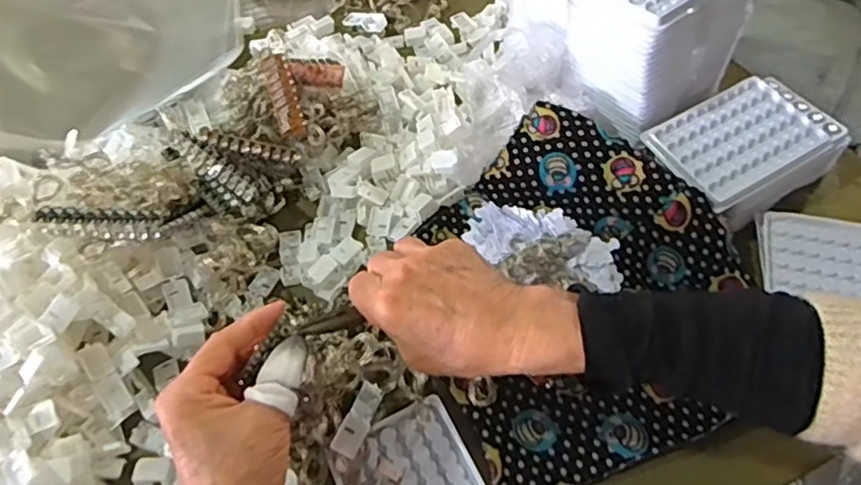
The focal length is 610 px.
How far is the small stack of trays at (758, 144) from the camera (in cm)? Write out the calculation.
Edges: (640, 136), (849, 141)
True size ≈ 18.0 cm
Size in the image = sqrt((849 - 640)^2 + (141 - 136)^2) = 209 px
Depth = focal length * true size / size in the image = 610 * 18.0 / 209 = 52.5 cm
